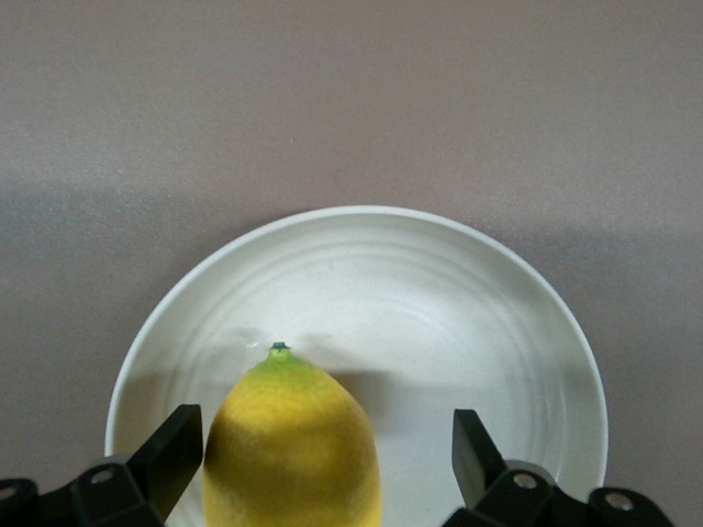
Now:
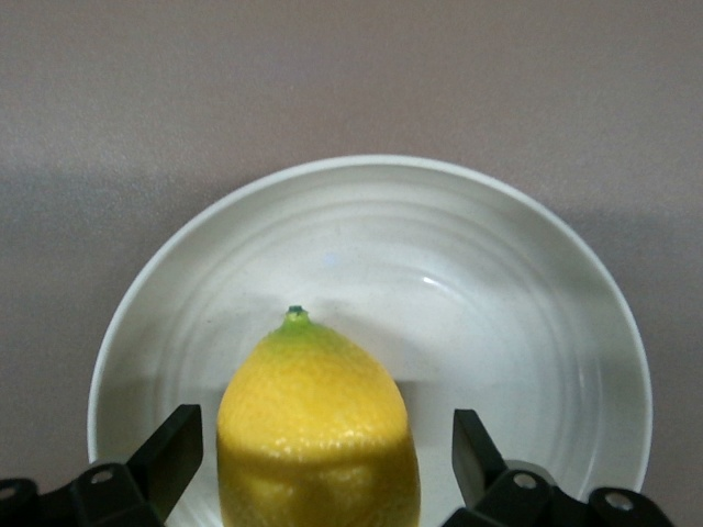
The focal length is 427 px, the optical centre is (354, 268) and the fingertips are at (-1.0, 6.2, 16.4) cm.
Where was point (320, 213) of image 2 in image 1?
[315, 252]
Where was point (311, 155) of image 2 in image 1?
[308, 200]
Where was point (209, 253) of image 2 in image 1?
[217, 287]
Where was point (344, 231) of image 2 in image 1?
[337, 267]
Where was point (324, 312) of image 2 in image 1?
[310, 344]
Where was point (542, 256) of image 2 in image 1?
[511, 291]
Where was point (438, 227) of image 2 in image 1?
[421, 265]
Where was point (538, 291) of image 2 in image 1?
[509, 321]
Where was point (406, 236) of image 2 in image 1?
[392, 272]
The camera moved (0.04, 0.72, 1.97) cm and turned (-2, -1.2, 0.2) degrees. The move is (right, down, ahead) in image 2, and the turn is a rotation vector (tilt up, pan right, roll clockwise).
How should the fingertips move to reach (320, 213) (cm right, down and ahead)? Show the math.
Match in image 1: (315, 252)
Lens distortion: small
Corrected for the turn = (315, 252) rotated by (2, 1.2, -0.2) degrees = (324, 237)
Shift in y = 237 - 213 = 24 px
Pixels from centre = 237 - 268 = -31 px
Depth = (focal length * move down - pixels from centre * move ahead) / shift = (427 * 0.72 - (-31) * 1.97) / 24 = (307.44 - (-61.07)) / 24 = 368.51 / 24 = 15.4 cm
Right of the camera = (x - centre x) * depth / focal length = (320 - 354) * 15.4 / 427 = -1.2 cm
Down from the camera = (y - centre y) * depth / focal length = (213 - 268) * 15.4 / 427 = -2.0 cm
From the fingertips = (right, down, depth) - fingertips = (-1.2, -2.0, 15.4) - (-1.0, 6.2, 16.4) = (-0.2, -8.2, -1.0) cm
Between the fingers? no
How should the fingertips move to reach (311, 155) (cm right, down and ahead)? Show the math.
Match in image 1: (308, 200)
Lens distortion: small
Corrected for the turn = (308, 200) rotated by (2, 1.2, -0.2) degrees = (317, 185)
Shift in y = 185 - 155 = 30 px
Pixels from centre = 185 - 268 = -83 px
Depth = (focal length * move down - pixels from centre * move ahead) / shift = (427 * 0.72 - (-83) * 1.97) / 30 = (307.44 - (-163.51)) / 30 = 470.95 / 30 = 15.7 cm
Right of the camera = (x - centre x) * depth / focal length = (311 - 354) * 15.7 / 427 = -1.6 cm
Down from the camera = (y - centre y) * depth / focal length = (155 - 268) * 15.7 / 427 = -4.2 cm
From the fingertips = (right, down, depth) - fingertips = (-1.6, -4.2, 15.7) - (-1.0, 6.2, 16.4) = (-0.6, -10.4, -0.7) cm
Between the fingers? no
